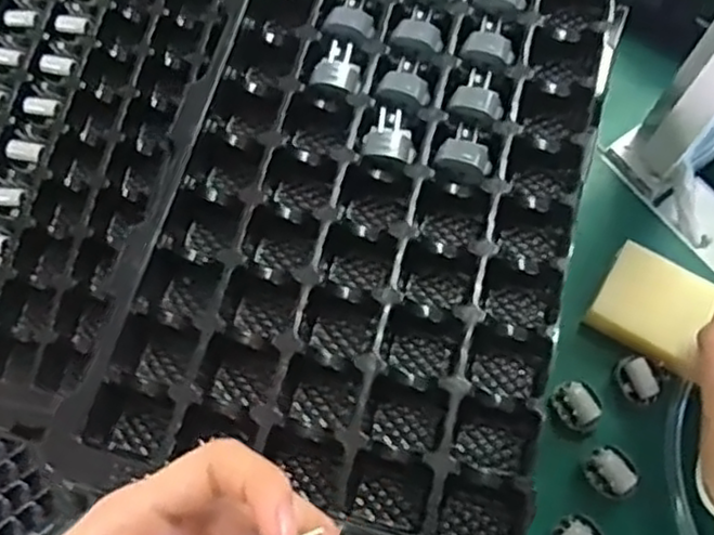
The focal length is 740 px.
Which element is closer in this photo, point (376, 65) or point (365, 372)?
point (365, 372)

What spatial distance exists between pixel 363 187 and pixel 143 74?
0.661 feet

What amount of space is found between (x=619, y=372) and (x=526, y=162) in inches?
5.62

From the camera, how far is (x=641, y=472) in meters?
0.412

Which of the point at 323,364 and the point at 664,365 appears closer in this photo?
the point at 323,364

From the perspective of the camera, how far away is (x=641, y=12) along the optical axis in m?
0.489

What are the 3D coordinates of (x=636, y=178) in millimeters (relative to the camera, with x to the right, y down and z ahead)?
(175, -57, 469)

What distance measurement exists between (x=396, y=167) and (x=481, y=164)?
42 millimetres

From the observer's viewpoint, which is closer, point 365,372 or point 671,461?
point 365,372

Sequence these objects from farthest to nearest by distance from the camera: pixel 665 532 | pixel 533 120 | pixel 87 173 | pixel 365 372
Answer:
1. pixel 87 173
2. pixel 665 532
3. pixel 533 120
4. pixel 365 372

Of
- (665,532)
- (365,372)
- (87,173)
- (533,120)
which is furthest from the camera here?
(87,173)

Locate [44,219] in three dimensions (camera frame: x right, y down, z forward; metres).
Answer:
(-0.196, -0.031, 0.462)

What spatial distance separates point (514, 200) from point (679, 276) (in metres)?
0.136

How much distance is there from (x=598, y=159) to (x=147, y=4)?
1.054 ft

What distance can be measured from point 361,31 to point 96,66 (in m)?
0.200

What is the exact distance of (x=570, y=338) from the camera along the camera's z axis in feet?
1.457

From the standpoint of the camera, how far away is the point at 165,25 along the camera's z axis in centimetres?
49.3

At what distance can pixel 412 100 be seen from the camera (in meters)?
0.376

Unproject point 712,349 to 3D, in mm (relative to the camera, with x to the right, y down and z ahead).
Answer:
(177, 40, 379)

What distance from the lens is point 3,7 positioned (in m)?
0.495

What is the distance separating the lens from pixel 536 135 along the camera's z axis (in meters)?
0.361

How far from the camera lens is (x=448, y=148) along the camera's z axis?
0.366 metres

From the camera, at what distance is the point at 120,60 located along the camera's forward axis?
493 millimetres
